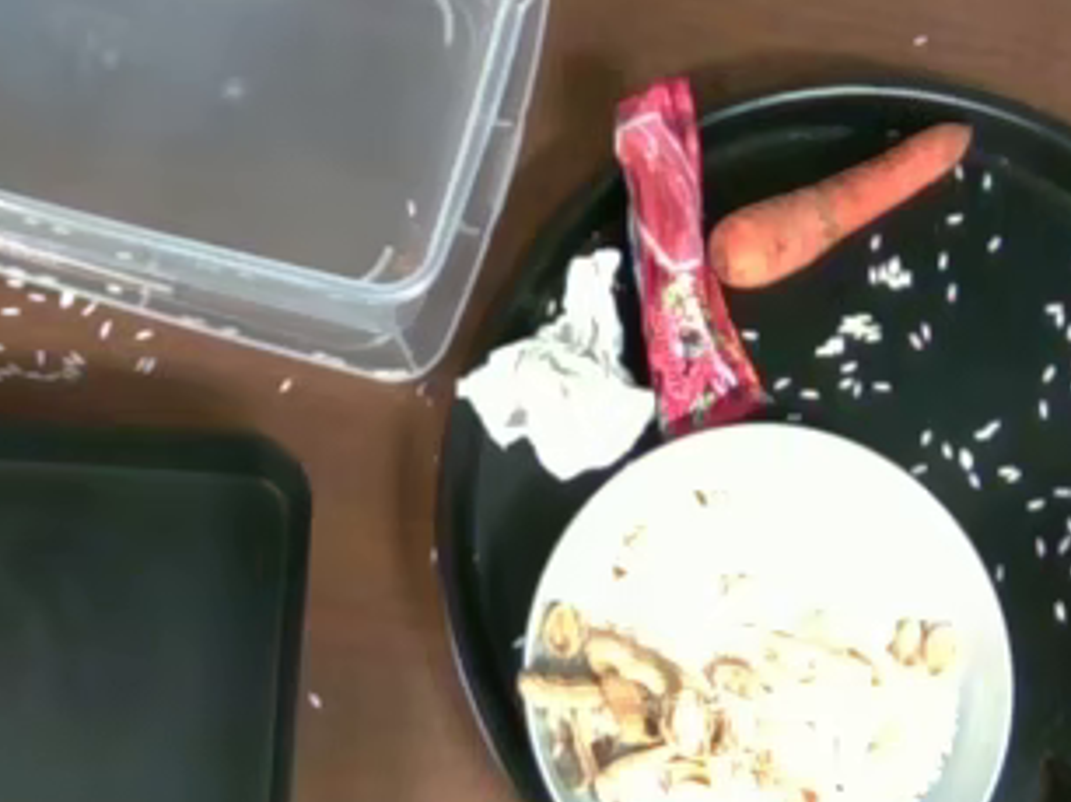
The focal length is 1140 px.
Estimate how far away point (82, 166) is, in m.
0.441
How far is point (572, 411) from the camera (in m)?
0.420
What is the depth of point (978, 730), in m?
0.430
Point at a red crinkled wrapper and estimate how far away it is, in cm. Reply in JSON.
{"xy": [701, 369], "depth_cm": 43.7}
